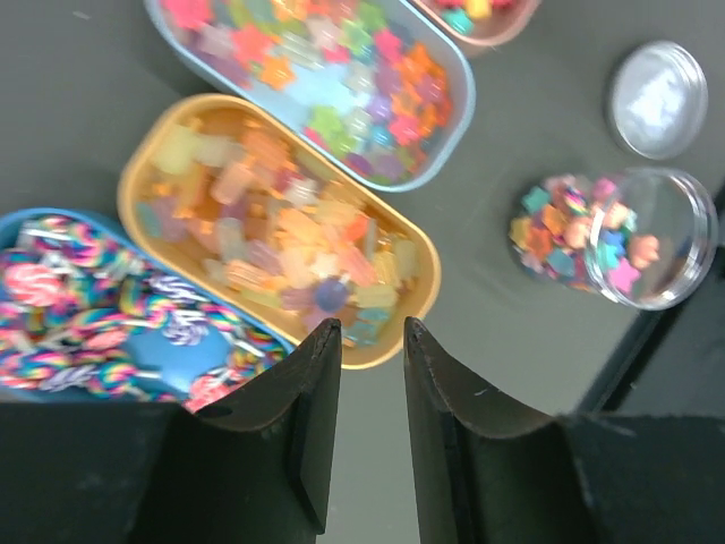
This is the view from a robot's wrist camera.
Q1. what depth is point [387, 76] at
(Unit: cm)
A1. Roughly 28.8 cm.

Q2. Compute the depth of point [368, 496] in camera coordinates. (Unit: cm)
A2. Roughly 34.9 cm.

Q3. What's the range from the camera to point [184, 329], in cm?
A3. Roughly 28.3 cm.

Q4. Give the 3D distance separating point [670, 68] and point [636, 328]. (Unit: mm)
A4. Roughly 216 mm.

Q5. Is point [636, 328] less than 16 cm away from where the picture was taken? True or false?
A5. False.

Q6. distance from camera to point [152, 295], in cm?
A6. Roughly 26.0 cm.

